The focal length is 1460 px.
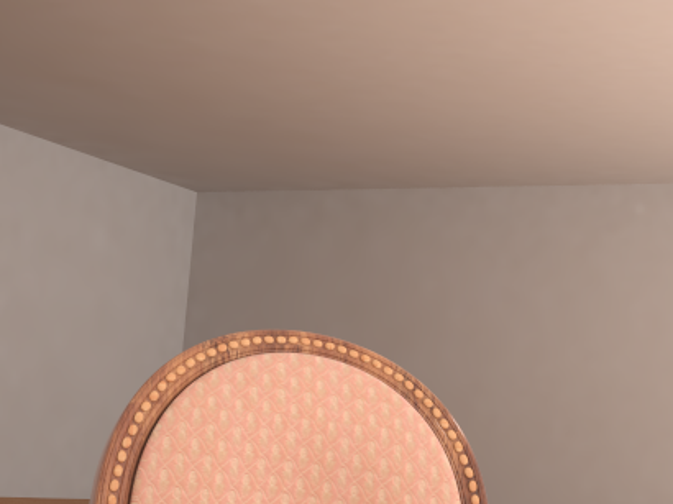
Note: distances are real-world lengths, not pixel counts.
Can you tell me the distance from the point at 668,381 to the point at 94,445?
6.65 m

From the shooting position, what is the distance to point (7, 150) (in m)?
15.8

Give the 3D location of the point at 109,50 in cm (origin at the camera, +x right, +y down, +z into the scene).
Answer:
(-191, -168, 1239)

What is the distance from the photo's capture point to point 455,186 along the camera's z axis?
673 inches

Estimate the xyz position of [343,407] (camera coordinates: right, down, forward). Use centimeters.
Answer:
(1, 15, 138)

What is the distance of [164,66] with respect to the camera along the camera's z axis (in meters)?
12.8

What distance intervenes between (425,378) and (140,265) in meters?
3.81

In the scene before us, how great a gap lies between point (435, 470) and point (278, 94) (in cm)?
1218

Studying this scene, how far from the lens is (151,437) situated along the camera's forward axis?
1.32 m

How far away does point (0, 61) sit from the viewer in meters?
13.1

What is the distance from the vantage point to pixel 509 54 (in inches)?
456

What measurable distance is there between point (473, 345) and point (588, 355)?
137cm

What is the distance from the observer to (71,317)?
16736 mm

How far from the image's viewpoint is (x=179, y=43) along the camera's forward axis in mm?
12020

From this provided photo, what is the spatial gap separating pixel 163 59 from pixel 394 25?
242 centimetres

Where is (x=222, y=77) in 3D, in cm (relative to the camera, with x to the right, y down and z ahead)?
(-101, -151, 1301)

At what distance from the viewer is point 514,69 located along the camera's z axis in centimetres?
1200
